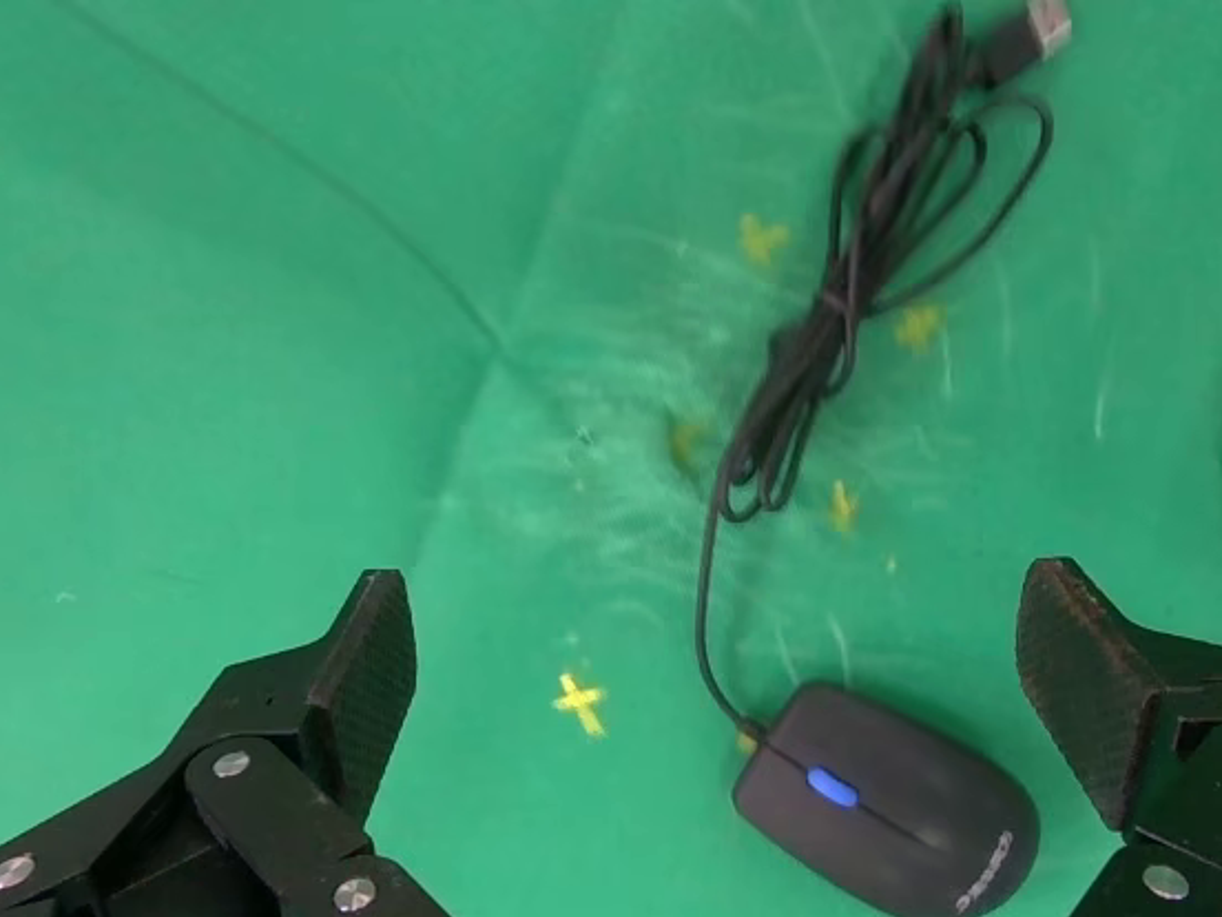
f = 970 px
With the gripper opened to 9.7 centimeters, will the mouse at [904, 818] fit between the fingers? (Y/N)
Y
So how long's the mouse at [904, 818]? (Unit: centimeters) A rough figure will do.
It's 10 centimeters long.
